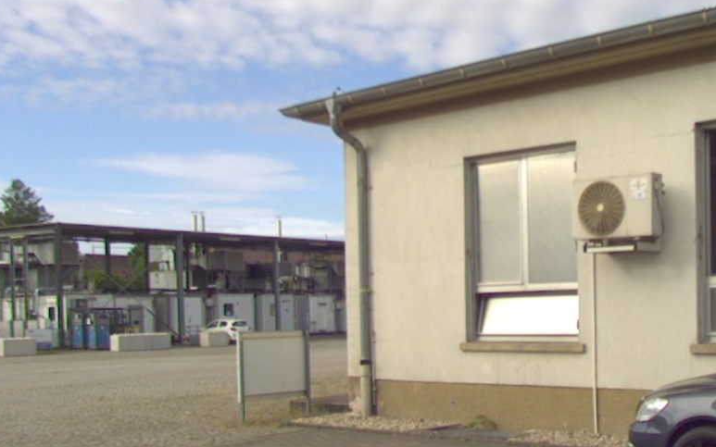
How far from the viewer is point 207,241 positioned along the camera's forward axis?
199ft

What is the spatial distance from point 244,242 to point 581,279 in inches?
2108

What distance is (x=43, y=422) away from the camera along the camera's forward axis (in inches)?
598

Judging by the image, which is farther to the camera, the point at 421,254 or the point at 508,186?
the point at 421,254

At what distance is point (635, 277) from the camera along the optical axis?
9736 mm

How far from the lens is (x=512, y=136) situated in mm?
11010

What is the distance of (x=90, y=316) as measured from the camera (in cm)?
5433

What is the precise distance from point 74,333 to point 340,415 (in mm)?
42243

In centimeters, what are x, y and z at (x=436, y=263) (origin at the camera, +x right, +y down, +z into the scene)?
(101, 49, 1171)

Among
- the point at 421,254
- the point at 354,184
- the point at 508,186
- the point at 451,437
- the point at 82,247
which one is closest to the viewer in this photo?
the point at 451,437

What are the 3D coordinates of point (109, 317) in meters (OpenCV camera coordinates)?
(-14.36, 5.42, 55.37)

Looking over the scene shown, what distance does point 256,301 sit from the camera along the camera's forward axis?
218 ft

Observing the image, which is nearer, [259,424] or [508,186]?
[508,186]

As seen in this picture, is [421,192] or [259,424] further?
[259,424]

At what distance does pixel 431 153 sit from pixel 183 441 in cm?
469

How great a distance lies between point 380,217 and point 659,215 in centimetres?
425

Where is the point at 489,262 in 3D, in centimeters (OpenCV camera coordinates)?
(163, 46, 1133)

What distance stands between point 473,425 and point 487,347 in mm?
980

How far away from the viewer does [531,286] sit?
35.5ft

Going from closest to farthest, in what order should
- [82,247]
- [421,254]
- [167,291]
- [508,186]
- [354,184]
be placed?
[508,186] → [421,254] → [354,184] → [82,247] → [167,291]

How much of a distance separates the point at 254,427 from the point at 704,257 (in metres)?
6.72

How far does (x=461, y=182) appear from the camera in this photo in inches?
454

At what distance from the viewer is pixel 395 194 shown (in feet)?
40.2
